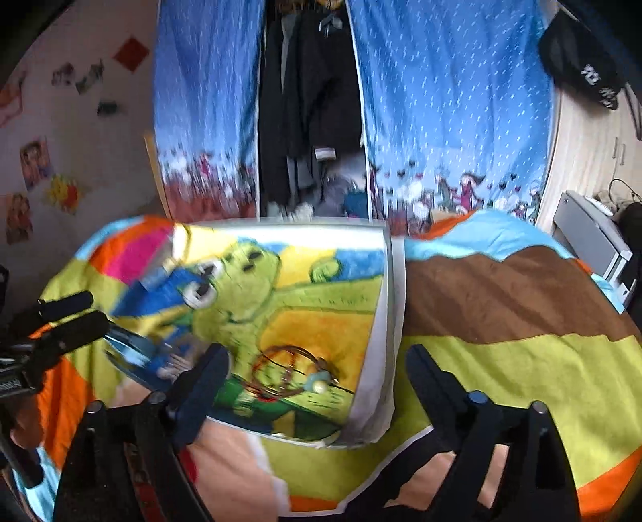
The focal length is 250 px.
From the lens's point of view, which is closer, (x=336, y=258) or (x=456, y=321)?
(x=456, y=321)

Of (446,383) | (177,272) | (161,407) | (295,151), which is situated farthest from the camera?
(295,151)

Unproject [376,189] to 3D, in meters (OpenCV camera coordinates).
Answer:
(0.201, -0.301, 0.768)

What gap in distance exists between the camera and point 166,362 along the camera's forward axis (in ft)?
0.802

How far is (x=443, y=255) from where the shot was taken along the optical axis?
1.103 ft

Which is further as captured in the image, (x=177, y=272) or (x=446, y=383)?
(x=177, y=272)

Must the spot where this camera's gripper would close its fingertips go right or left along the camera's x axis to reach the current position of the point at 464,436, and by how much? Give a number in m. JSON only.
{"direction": "right", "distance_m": 0.046}

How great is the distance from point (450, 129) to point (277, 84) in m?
0.593

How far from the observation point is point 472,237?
1.220ft

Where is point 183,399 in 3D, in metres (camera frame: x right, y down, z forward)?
(-0.040, 0.036, 0.060)

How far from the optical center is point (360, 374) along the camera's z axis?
21.0 cm

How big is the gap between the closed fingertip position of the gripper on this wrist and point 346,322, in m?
0.122

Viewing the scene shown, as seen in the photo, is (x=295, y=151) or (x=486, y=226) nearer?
(x=486, y=226)

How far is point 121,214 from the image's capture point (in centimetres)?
164.0

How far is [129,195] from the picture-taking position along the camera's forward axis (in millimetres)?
1649

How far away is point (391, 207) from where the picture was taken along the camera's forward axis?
800 mm

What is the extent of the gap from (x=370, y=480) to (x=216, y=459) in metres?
0.161

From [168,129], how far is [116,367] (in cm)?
111.9

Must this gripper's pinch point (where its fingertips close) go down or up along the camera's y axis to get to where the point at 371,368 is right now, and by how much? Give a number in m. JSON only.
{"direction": "down", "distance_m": 0.044}

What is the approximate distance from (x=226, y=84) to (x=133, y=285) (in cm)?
80.4

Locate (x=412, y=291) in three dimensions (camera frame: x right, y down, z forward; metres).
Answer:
(0.117, 0.014, 0.288)

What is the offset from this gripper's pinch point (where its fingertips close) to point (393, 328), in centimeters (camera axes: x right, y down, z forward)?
(6.5, 0.6, 7.5)

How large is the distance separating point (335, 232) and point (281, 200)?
0.762 m

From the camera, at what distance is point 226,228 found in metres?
0.353

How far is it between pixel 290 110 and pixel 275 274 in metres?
0.693

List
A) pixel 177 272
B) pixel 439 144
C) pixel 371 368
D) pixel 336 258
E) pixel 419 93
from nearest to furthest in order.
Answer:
1. pixel 371 368
2. pixel 336 258
3. pixel 177 272
4. pixel 419 93
5. pixel 439 144

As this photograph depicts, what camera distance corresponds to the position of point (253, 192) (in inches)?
38.30
